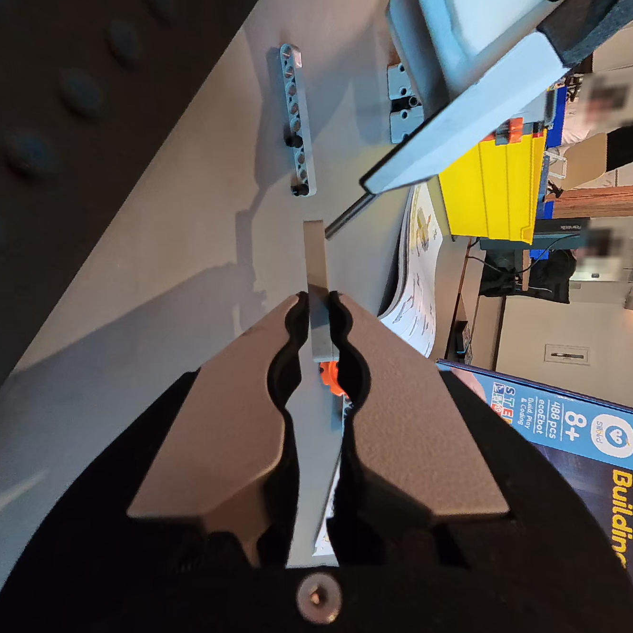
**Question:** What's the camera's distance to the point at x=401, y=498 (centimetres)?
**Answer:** 6.5 centimetres

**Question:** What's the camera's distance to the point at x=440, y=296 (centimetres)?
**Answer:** 51.9 centimetres

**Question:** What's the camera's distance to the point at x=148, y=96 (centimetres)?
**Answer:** 11.6 centimetres

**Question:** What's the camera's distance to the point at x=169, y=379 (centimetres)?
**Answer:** 15.1 centimetres

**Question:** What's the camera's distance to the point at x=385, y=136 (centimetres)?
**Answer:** 32.0 centimetres

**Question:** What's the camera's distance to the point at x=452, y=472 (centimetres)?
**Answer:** 6.9 centimetres

